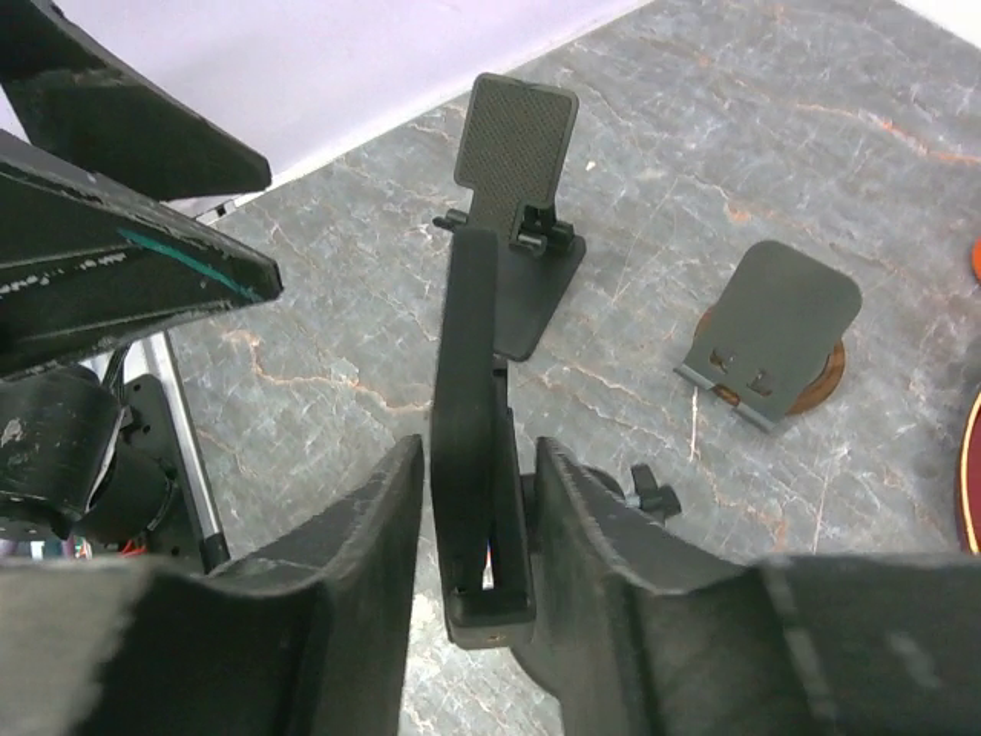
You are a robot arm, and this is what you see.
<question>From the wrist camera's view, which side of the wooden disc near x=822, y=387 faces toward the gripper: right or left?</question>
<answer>left</answer>
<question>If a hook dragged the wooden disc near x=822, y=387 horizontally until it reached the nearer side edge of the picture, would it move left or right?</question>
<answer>right</answer>
